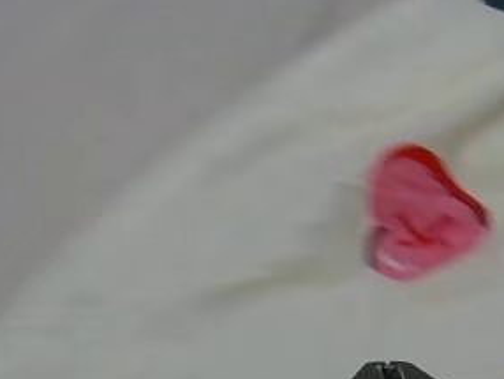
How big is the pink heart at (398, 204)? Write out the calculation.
Real size: about 6.2 cm
Endpoints: (370, 173), (452, 262)
Apparent size = sqrt((452 - 370)^2 + (262 - 173)^2) = 121 px
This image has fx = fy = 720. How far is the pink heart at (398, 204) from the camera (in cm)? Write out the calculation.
Distance = focal length * real size / apparent size = 720 * 6.2 / 121 = 36.9 cm
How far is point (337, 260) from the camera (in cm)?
34.7
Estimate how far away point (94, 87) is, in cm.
48.1
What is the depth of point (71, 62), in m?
0.50
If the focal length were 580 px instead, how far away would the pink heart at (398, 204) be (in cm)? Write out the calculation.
Distance = focal length * real size / apparent size = 580 * 6.2 / 121 = 29.7 cm
